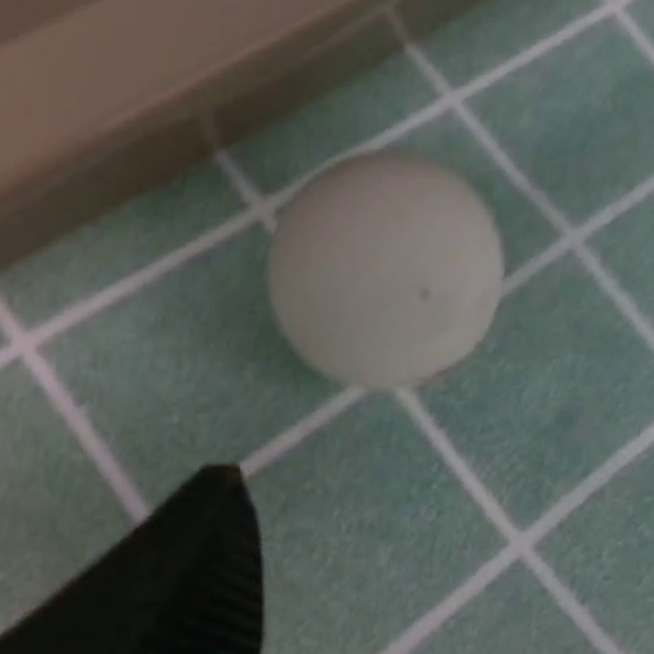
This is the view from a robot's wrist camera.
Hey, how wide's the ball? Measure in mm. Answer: Measured across, the ball comes to 40 mm.
